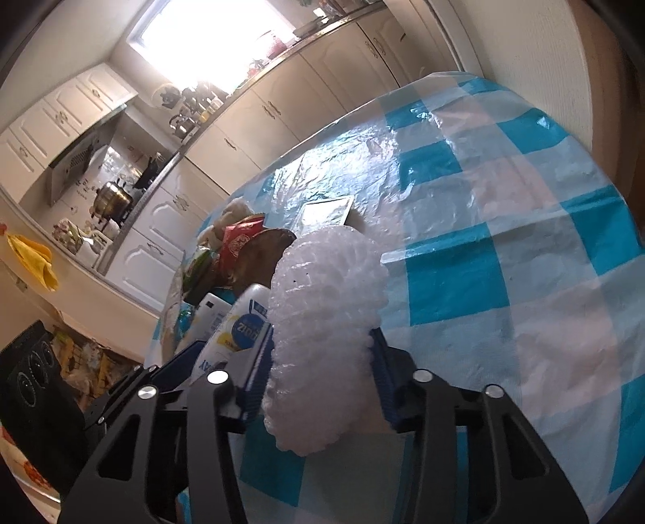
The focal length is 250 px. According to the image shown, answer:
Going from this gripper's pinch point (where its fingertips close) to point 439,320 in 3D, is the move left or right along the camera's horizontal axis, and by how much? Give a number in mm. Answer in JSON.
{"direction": "right", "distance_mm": 58}

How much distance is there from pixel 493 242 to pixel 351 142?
0.227 metres

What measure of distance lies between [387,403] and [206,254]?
0.741 ft

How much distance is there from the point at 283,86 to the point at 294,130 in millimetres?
347

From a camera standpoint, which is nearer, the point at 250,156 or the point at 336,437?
the point at 336,437

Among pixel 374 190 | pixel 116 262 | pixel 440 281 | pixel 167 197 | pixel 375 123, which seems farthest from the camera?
pixel 167 197

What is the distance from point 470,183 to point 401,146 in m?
0.098

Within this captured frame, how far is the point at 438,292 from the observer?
0.124m

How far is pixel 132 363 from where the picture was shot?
1.111 metres

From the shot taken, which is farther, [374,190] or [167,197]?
[167,197]

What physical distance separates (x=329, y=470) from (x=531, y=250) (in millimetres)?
160

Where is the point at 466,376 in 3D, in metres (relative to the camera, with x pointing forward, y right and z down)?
(0.092, 0.065, 0.050)

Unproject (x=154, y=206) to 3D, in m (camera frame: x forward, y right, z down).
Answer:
(1.375, -1.167, -0.419)

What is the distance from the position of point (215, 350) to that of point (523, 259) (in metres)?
0.184

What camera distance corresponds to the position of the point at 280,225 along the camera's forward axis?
268 millimetres

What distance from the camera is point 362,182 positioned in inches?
8.75

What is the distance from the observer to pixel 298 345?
98mm

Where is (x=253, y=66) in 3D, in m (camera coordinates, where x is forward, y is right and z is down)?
(1.506, -0.594, -1.674)

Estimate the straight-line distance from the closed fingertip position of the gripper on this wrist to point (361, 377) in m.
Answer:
0.033

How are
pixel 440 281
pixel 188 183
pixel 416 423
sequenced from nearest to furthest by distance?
1. pixel 416 423
2. pixel 440 281
3. pixel 188 183

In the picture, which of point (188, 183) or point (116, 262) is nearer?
point (116, 262)

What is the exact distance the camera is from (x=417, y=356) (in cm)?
11.2

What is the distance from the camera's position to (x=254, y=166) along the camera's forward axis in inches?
71.08

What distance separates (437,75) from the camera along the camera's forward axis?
0.235 meters

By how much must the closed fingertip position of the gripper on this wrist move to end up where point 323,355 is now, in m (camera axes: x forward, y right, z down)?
(-0.031, -0.002, 0.000)

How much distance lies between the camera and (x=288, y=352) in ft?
0.324

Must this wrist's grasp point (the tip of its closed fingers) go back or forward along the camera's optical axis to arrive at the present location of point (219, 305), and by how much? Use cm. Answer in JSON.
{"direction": "forward", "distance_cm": 5.8}
